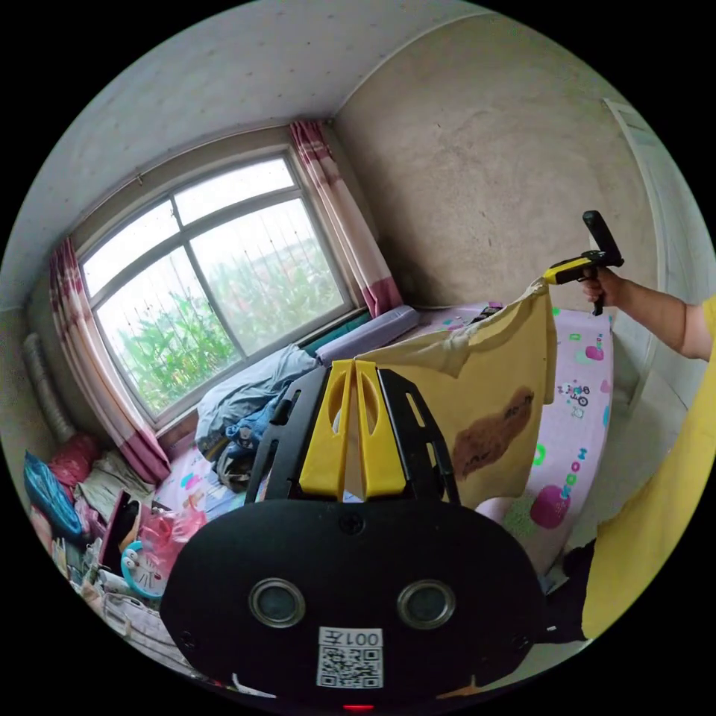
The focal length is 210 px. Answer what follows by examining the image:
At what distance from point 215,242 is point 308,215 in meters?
1.011

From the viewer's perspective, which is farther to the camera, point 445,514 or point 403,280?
point 403,280

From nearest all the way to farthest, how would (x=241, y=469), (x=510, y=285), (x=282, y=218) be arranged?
(x=241, y=469), (x=510, y=285), (x=282, y=218)

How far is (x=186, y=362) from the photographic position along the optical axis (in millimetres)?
1624

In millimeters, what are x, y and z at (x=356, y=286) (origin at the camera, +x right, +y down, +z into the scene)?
(-39, -845, 2213)

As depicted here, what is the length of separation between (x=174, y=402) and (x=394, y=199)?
118.92 inches

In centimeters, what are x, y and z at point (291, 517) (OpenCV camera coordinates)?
(-1.9, 4.1, 4.6)

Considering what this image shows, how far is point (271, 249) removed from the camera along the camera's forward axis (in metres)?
1.833

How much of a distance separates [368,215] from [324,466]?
2.691 meters

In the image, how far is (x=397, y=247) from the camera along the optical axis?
2.100 metres

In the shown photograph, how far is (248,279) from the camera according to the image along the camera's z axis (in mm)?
1781

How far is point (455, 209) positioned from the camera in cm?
130.9

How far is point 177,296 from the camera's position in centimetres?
143.7

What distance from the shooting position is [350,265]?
201.3 cm

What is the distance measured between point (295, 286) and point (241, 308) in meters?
0.609

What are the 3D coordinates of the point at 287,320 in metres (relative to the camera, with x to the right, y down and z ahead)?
(-0.762, -0.457, 2.096)

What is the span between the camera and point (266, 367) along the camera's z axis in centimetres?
152.2

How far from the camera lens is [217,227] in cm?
145.6

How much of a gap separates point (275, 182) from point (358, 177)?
93.5 centimetres

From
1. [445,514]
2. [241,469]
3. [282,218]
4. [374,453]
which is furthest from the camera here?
[282,218]

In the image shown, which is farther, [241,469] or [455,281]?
[455,281]

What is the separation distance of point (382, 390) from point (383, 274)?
7.259 ft

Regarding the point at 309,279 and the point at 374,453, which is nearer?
the point at 374,453
